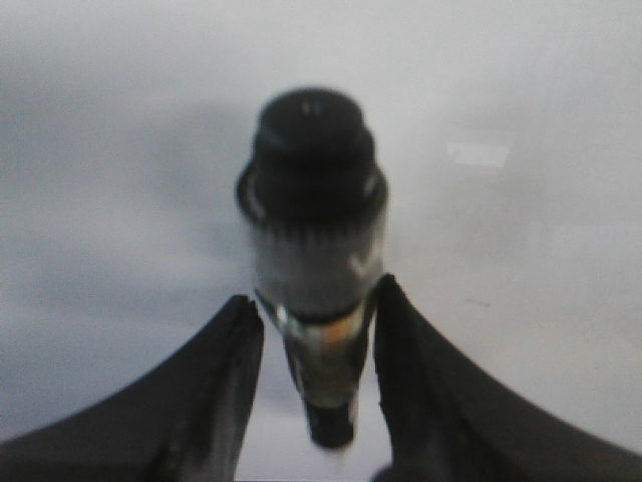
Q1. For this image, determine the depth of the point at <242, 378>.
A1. About 98 mm from the camera.

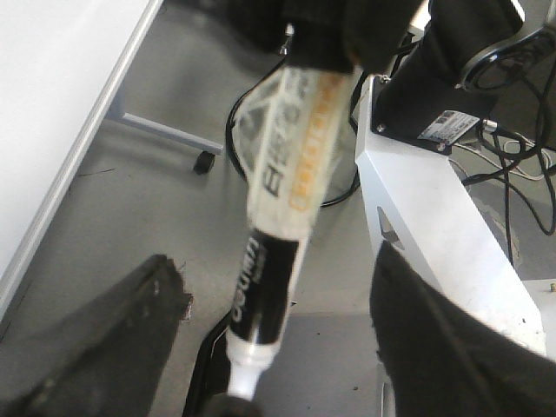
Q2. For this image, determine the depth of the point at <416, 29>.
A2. About 487 mm from the camera.

